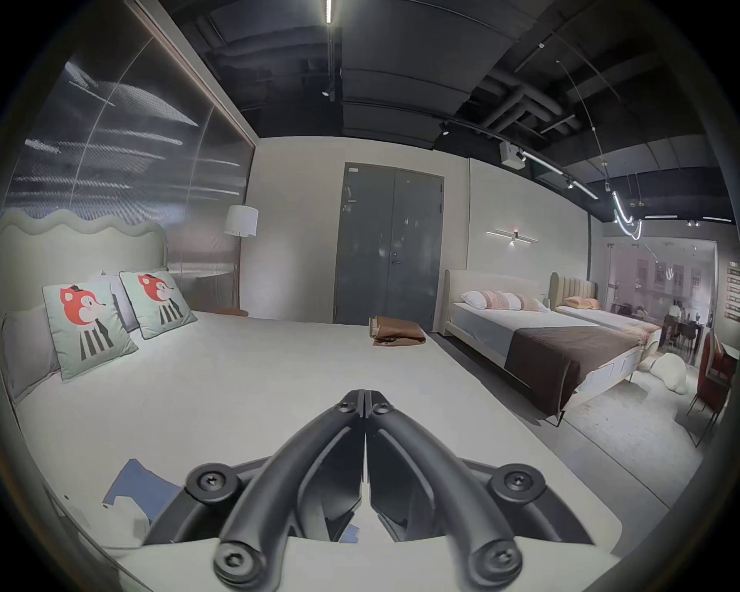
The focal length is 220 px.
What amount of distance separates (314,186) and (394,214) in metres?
1.17

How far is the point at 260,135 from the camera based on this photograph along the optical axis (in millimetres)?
2474

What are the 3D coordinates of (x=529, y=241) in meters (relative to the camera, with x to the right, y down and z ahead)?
(2.750, -0.973, 3.066)

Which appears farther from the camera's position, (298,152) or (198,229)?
(298,152)

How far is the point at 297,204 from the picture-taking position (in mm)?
2698

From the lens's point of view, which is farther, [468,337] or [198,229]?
[468,337]

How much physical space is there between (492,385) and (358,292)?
2.00 m

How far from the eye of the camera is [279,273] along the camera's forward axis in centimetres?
279.6

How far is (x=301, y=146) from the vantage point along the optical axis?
2.58 metres

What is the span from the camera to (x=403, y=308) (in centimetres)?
307.4

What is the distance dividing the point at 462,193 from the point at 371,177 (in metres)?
1.38

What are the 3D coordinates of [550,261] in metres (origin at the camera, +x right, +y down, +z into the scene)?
(3.354, -0.669, 3.156)

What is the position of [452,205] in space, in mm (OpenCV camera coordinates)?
(1208, -1356, 2904)

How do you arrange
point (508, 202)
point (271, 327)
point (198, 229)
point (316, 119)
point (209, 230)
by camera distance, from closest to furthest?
point (271, 327) → point (198, 229) → point (209, 230) → point (316, 119) → point (508, 202)

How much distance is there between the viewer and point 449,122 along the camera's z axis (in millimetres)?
2714

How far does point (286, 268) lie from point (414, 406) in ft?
8.69

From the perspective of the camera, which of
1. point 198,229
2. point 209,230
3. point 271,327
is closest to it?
point 271,327

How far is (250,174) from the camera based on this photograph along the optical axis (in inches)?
100.63

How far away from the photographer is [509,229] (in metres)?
3.02

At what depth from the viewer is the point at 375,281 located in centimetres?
296.8

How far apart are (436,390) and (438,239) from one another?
267.9 cm

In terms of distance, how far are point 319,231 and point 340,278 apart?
688 millimetres
